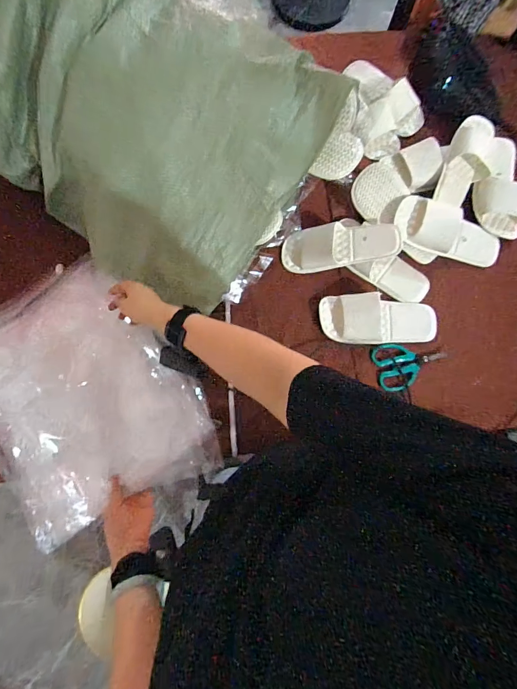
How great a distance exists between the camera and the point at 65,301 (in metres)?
0.601

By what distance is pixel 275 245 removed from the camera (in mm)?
738

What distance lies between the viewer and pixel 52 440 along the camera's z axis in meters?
0.586

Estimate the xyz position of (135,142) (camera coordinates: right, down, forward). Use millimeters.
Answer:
(-193, -317, 514)

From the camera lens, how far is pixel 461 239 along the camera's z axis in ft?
2.464

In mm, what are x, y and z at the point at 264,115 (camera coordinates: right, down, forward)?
(9, -384, 559)

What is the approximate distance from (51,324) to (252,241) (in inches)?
15.18

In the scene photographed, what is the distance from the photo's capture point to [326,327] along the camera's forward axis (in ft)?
2.359

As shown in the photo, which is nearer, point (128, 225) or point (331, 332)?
point (128, 225)

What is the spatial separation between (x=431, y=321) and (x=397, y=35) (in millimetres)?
804

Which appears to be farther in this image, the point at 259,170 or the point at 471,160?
the point at 471,160

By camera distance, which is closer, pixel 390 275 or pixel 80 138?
pixel 80 138

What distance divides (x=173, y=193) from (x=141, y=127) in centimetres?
10.5

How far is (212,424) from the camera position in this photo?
66.0cm

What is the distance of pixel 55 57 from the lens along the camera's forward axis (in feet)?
1.526

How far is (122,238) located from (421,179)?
0.646 meters

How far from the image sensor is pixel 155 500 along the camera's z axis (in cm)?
60.6

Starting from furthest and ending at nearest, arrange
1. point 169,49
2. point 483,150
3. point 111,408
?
1. point 483,150
2. point 111,408
3. point 169,49

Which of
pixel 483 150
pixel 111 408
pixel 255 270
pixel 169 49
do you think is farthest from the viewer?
pixel 483 150

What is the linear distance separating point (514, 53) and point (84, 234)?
112.3cm

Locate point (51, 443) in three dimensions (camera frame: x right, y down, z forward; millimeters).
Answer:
(-353, 166, 584)

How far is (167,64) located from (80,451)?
630 millimetres

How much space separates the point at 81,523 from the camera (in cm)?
57.5
